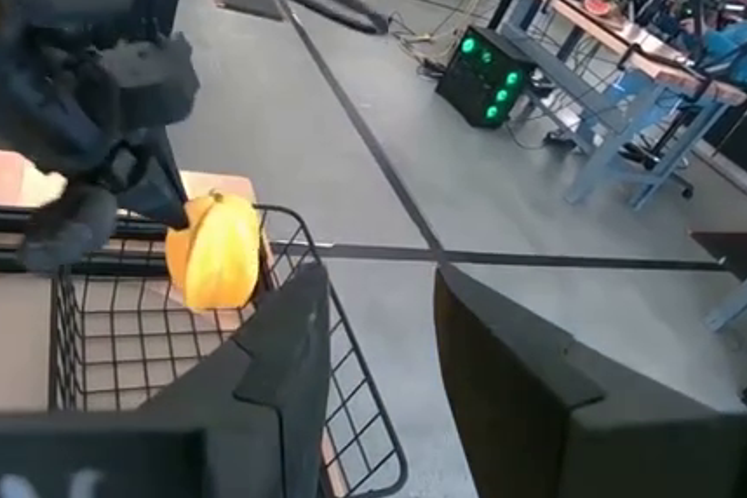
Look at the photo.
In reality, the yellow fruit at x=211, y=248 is 2.7 inches wide.
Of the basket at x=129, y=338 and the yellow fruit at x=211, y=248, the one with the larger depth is the basket.
